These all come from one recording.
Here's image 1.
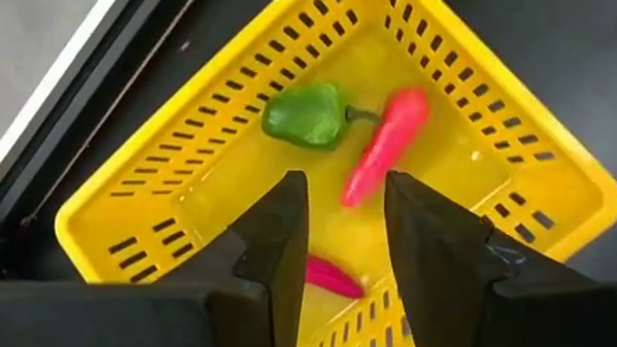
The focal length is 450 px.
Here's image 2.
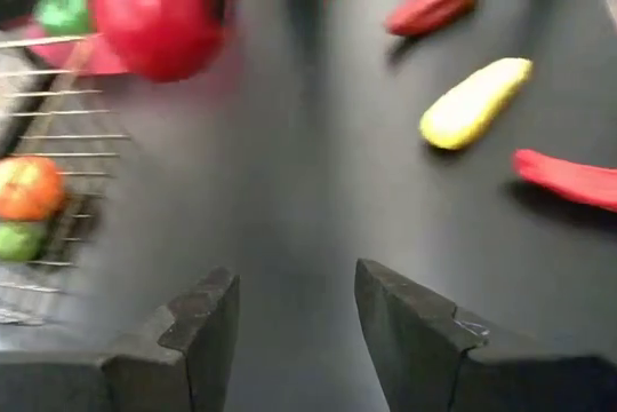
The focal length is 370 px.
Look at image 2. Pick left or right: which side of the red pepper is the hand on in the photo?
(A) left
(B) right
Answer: (A)
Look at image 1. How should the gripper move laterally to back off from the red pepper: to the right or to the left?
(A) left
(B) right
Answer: (A)
